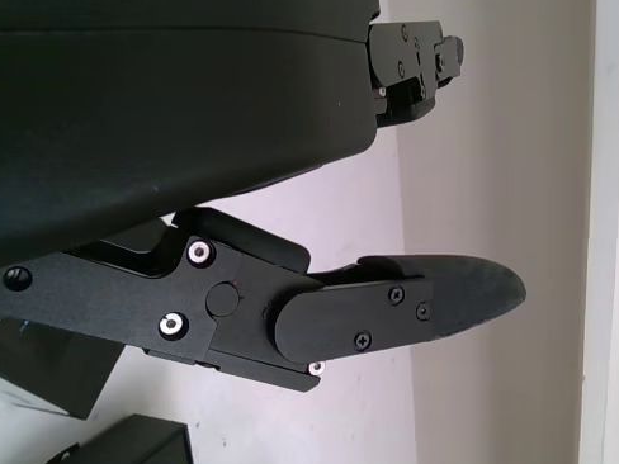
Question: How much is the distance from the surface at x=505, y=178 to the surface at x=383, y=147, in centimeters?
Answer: Around 15.2 cm, point to point.

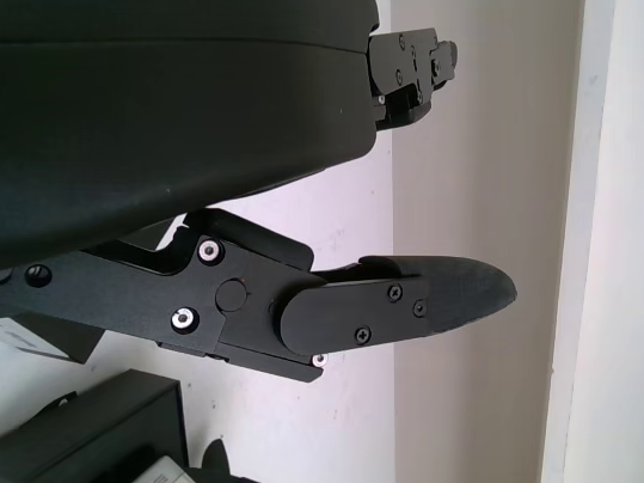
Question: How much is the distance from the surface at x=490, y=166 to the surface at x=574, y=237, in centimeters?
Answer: Around 13.5 cm, point to point.

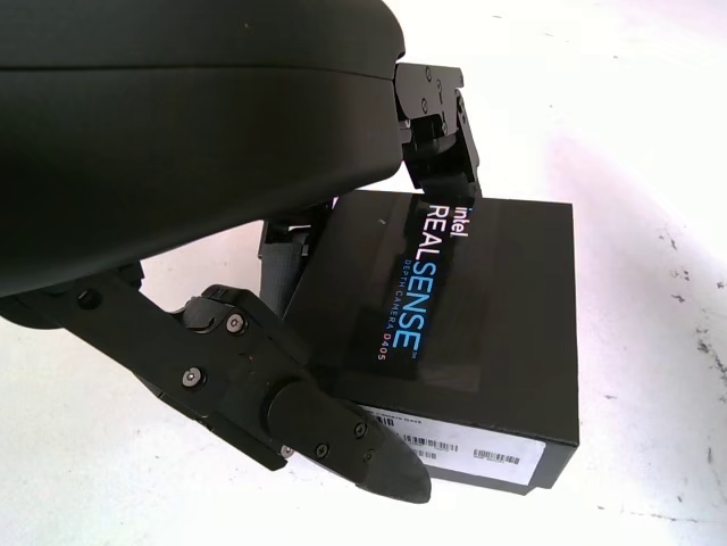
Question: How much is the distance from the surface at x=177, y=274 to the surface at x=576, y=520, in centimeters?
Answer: Around 26.2 cm, point to point.

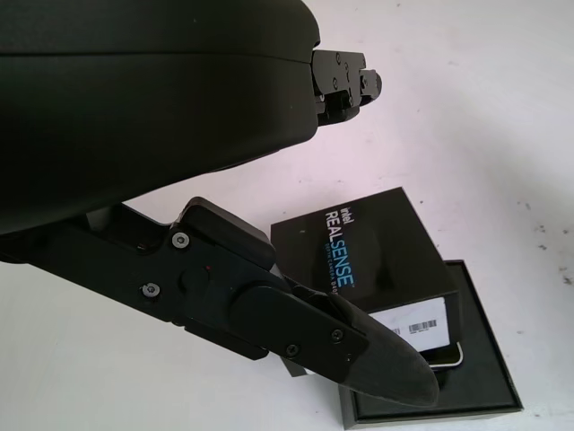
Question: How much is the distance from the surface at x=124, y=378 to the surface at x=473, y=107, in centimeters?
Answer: Around 37.0 cm, point to point.

